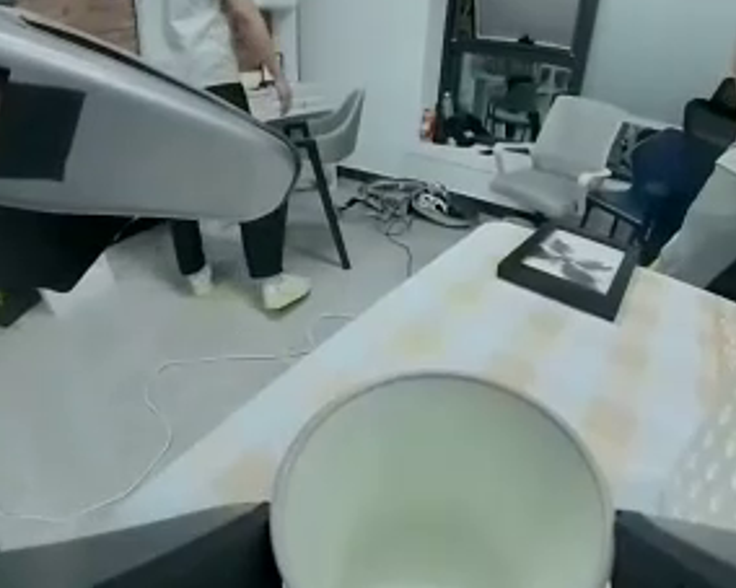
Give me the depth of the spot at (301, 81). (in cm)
291.2 cm.

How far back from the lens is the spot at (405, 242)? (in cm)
216.8 cm.

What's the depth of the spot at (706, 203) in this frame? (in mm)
782 mm.

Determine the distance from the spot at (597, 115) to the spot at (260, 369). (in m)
2.034 m.

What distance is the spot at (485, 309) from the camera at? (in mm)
301 mm.

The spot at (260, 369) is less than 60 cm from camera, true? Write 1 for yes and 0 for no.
0

